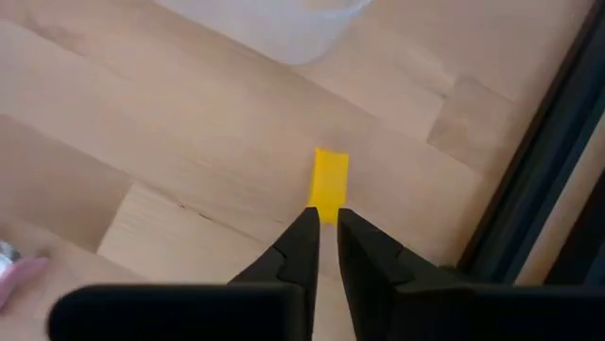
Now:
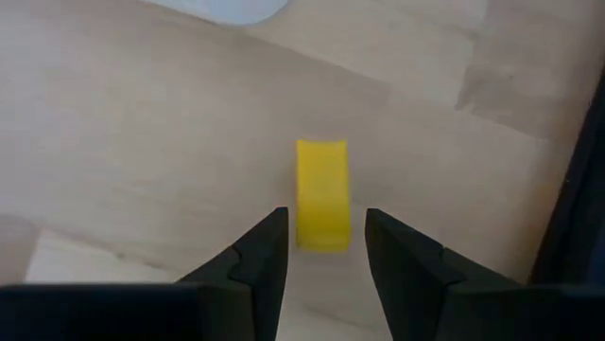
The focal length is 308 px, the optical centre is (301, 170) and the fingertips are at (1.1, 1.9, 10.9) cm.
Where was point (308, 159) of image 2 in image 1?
[322, 163]
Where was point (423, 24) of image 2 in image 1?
[412, 83]
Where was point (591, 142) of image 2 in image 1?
[508, 180]
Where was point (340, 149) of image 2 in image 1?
[344, 158]
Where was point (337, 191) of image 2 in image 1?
[339, 187]
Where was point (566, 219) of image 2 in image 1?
[485, 228]
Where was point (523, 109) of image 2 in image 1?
[470, 150]
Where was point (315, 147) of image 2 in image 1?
[327, 155]
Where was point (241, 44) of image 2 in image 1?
[287, 77]
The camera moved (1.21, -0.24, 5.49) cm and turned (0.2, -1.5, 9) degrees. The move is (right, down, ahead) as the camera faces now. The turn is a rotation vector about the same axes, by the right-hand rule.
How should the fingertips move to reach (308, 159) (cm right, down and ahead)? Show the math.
Same point in image 1: (322, 163)
Lens distortion: small
Without the rotation = (322, 163) rotated by (-0.2, 1.5, -9) degrees = (329, 160)
Shift in x = 329 - 308 = 21 px
Pixels from centre = 329 - 301 = 28 px
Depth = (focal length · move right - pixels from centre · move ahead) / shift = (308 · 1.21 - 28 · 5.49) / 21 = (372.68 - 153.72) / 21 = 218.96 / 21 = 10.4 cm
Right of the camera = (x - centre x) · depth / focal length = (308 - 301) · 10.4 / 308 = 0.2 cm
Down from the camera = (y - centre y) · depth / focal length = (159 - 170) · 10.4 / 308 = -0.4 cm
From the fingertips = (right, down, depth) - fingertips = (0.2, -0.4, 10.4) - (1.1, 1.9, 10.9) = (-0.9, -2.3, -0.5) cm
Between the fingers? no
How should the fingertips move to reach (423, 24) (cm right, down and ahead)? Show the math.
Same point in image 1: (412, 83)
Lens distortion: small
Without the rotation = (412, 83) rotated by (-0.2, 1.5, -9) degrees = (406, 66)
Shift in y = 66 - 24 = 42 px
Pixels from centre = 66 - 170 = -104 px
Depth = (focal length · move down - pixels from centre · move ahead) / shift = (308 · (-0.24) - (-104) · 5.49) / 42 = (-73.92 - (-570.96)) / 42 = 497.04 / 42 = 11.8 cm
Right of the camera = (x - centre x) · depth / focal length = (423 - 301) · 11.8 / 308 = 4.7 cm
Down from the camera = (y - centre y) · depth / focal length = (24 - 170) · 11.8 / 308 = -5.6 cm
From the fingertips = (right, down, depth) - fingertips = (4.7, -5.6, 11.8) - (1.1, 1.9, 10.9) = (3.6, -7.5, 0.9) cm
Between the fingers? no
